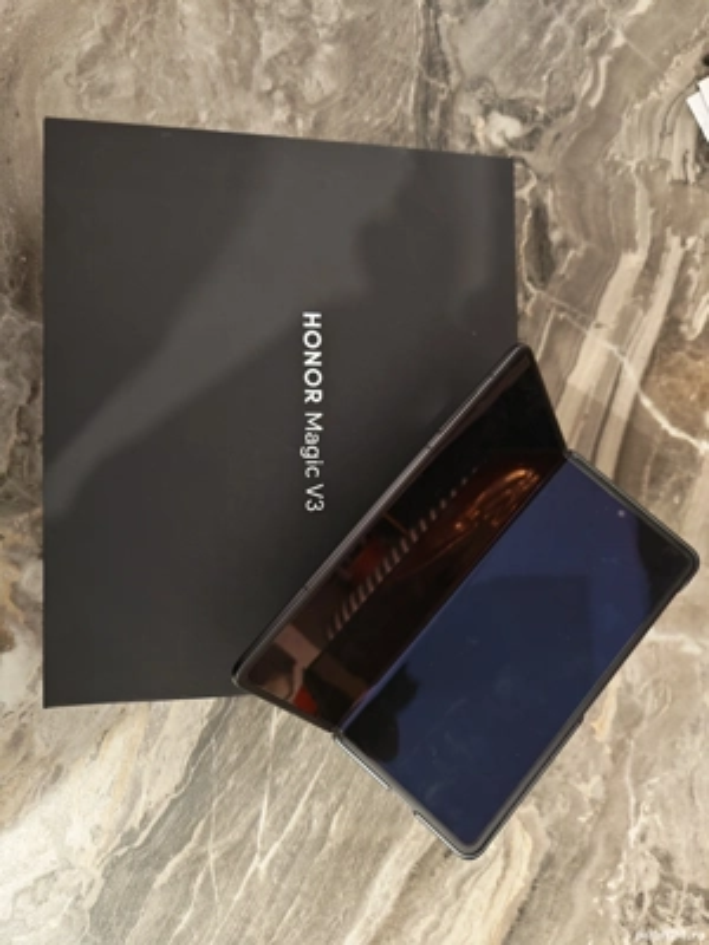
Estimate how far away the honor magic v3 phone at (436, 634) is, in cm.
25.3
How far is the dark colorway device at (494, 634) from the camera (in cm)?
25.3
